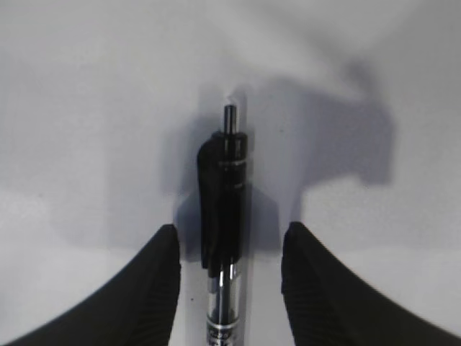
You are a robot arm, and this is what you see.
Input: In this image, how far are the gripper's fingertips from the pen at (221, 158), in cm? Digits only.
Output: 2.9
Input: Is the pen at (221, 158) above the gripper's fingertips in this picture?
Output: yes
